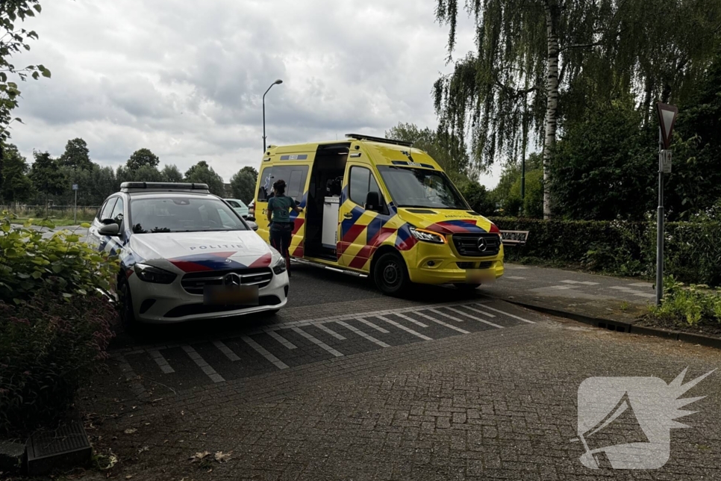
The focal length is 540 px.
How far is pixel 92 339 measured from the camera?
12.6 ft

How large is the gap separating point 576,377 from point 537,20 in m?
13.6

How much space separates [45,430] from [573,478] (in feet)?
10.9

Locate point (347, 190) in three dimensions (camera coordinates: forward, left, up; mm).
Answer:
(9915, 238, 922)

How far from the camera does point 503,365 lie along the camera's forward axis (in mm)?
5372

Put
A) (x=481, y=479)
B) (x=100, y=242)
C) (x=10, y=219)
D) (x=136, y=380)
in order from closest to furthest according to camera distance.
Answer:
(x=481, y=479)
(x=136, y=380)
(x=10, y=219)
(x=100, y=242)

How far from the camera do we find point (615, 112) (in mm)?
15233

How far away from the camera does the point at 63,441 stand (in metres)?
3.41

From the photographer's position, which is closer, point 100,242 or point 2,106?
point 2,106

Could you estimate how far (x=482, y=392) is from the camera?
4.59 meters

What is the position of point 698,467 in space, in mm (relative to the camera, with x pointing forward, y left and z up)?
(3254, -2048, -1378)

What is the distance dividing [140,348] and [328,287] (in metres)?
4.36

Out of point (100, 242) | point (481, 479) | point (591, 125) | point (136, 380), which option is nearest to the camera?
point (481, 479)

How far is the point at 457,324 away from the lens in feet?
23.7

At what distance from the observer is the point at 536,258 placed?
14041 millimetres

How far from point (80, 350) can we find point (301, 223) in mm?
7351

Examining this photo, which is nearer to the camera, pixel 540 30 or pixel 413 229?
pixel 413 229

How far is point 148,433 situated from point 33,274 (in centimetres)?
186

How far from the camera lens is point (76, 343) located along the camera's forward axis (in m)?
3.79

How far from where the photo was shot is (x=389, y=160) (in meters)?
9.61

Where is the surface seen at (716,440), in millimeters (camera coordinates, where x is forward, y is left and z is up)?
(3653, -2426, -1359)

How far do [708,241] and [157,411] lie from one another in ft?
33.4
